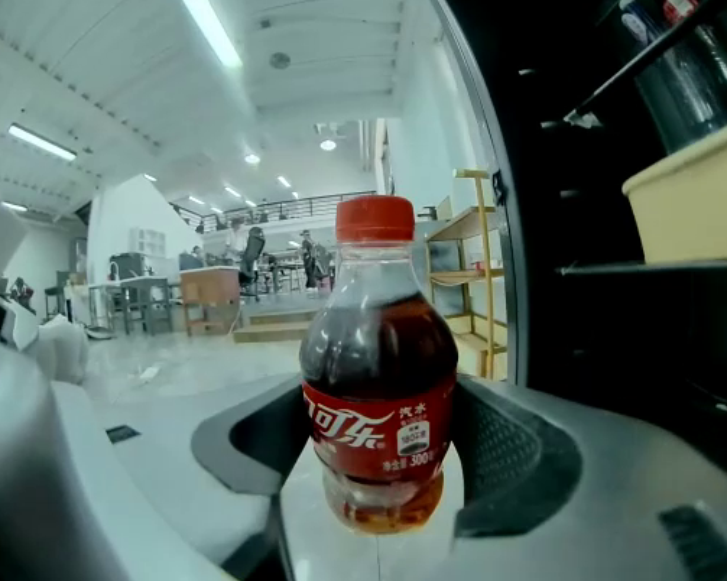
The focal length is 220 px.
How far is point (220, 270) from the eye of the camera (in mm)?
2284

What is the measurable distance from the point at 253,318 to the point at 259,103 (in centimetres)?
276.1

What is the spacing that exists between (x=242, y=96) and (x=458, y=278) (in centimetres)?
321.3

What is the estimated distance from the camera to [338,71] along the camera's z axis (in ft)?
6.038

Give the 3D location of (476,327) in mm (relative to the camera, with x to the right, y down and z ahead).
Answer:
(715, 250, 1283)

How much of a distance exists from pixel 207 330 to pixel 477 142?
342.3 cm

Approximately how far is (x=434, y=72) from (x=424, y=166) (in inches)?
34.29

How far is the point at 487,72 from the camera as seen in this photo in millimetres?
123

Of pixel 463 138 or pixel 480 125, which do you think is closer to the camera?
pixel 480 125

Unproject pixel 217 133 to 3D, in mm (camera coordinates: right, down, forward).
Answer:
(-2260, -2255, 2464)

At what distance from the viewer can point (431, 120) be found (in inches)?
56.43

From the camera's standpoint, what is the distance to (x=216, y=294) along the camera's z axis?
2.275 m

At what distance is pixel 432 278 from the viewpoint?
4.062 ft

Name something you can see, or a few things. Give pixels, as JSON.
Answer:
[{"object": "soda bottle", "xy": [379, 369]}]

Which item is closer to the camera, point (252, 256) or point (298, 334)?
point (298, 334)

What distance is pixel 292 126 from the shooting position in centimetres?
245.3

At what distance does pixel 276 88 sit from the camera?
1.972 meters

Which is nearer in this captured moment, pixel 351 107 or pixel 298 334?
pixel 298 334
